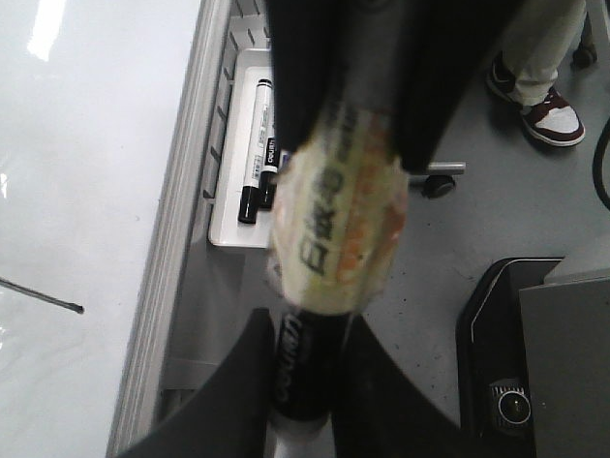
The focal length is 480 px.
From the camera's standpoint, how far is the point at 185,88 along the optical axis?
272mm

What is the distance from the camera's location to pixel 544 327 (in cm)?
72.0

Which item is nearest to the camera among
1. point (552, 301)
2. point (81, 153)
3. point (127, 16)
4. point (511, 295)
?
point (81, 153)

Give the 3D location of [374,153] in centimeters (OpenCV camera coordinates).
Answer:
(1.1, -1.2, 7.6)

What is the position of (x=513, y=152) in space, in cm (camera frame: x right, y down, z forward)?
(48.2, -17.7, 110.3)

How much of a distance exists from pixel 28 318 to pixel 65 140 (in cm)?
8.1

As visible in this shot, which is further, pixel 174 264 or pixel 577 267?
pixel 577 267

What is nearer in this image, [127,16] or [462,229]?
[127,16]

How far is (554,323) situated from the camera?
69.3 centimetres

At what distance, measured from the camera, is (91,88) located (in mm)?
237

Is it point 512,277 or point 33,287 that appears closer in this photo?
point 33,287

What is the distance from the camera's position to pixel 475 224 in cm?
106.3

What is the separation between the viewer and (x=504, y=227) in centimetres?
105.0

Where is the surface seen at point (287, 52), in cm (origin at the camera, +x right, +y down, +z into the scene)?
(-0.3, -2.6, 6.9)

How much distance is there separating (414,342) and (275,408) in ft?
3.14

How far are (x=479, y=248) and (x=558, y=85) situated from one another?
1.520 feet

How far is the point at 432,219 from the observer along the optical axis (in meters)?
1.08

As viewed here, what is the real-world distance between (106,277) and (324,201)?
177mm

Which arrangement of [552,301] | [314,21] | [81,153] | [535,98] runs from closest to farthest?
[314,21], [81,153], [552,301], [535,98]

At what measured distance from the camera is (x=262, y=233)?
16.01 inches

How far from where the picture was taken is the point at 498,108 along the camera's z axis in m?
1.14

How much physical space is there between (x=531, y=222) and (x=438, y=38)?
1.09 m
